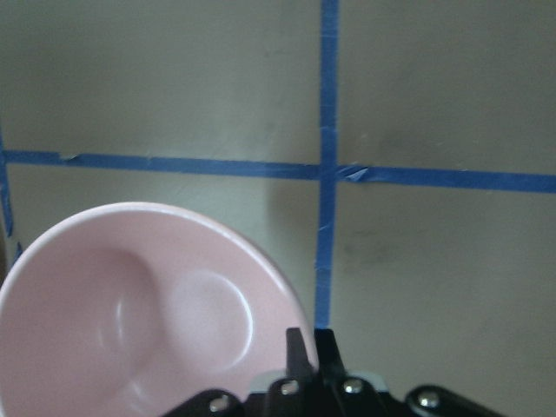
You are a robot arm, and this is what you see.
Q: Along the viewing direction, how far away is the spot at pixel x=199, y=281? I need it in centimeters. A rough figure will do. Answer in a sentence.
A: From the lens, the spot at pixel x=199, y=281 is about 19 centimeters away.
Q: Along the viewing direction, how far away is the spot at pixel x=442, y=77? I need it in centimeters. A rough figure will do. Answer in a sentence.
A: From the lens, the spot at pixel x=442, y=77 is about 21 centimeters away.
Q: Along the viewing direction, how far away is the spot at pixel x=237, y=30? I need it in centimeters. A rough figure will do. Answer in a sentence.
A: From the lens, the spot at pixel x=237, y=30 is about 23 centimeters away.
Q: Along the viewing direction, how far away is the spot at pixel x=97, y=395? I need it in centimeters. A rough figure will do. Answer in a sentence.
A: From the lens, the spot at pixel x=97, y=395 is about 18 centimeters away.
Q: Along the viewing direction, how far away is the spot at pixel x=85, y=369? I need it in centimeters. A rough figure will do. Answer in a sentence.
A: From the lens, the spot at pixel x=85, y=369 is about 18 centimeters away.
